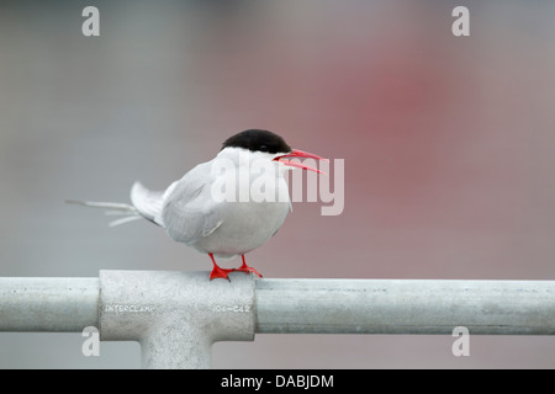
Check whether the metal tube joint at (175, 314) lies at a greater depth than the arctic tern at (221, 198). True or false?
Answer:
False.
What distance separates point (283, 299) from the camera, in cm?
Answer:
92.5 centimeters.
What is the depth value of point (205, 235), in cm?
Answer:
112.1 centimeters.
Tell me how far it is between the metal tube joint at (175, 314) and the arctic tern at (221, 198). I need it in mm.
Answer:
205 millimeters.
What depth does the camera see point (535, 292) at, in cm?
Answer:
90.9 centimeters.
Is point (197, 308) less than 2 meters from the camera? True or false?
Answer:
True.
